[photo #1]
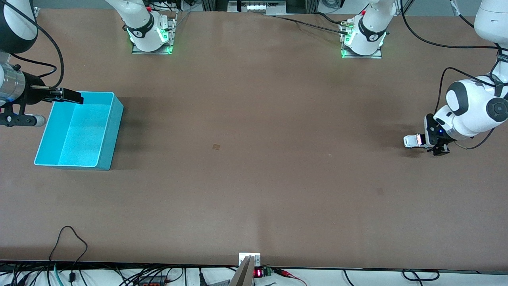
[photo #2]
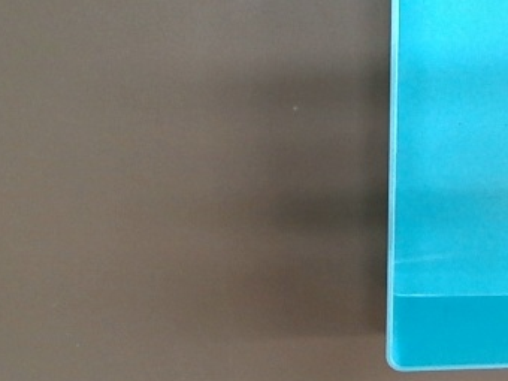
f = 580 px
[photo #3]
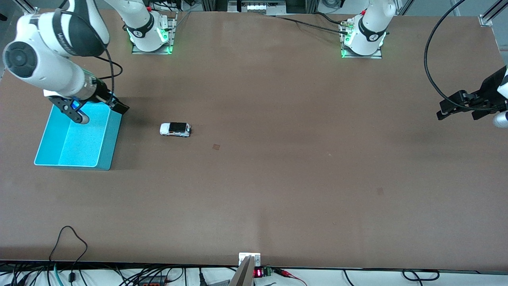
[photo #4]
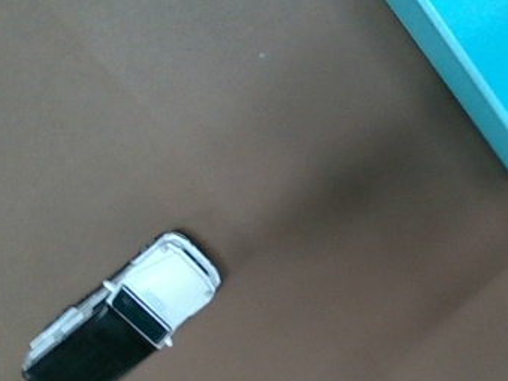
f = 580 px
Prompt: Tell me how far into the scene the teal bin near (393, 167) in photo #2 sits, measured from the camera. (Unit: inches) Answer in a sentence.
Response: Measured from the camera, the teal bin near (393, 167) in photo #2 is 15.4 inches away.

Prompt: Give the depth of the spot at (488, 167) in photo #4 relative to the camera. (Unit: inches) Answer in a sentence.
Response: The camera depth at the spot at (488, 167) in photo #4 is 14.8 inches.

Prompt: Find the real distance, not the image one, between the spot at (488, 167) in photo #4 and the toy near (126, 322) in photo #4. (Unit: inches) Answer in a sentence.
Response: The distance from the spot at (488, 167) in photo #4 to the toy near (126, 322) in photo #4 is 9.9 inches.

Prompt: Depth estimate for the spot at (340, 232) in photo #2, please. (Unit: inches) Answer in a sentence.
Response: The distance between the lens and the spot at (340, 232) in photo #2 is 20.3 inches.

